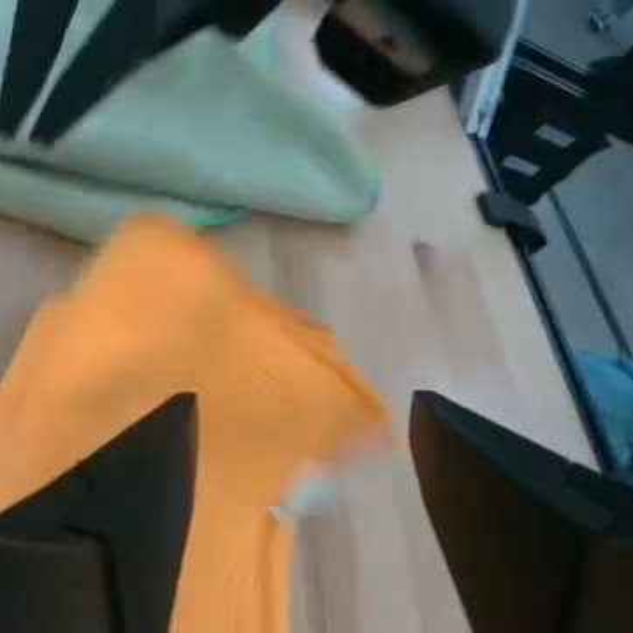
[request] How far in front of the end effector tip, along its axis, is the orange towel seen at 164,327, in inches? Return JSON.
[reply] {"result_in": 4.0}
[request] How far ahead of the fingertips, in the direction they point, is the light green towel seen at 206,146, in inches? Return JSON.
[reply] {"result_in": 7.0}
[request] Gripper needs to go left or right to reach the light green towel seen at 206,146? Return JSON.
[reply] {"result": "left"}
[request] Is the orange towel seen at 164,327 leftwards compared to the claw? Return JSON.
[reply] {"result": true}
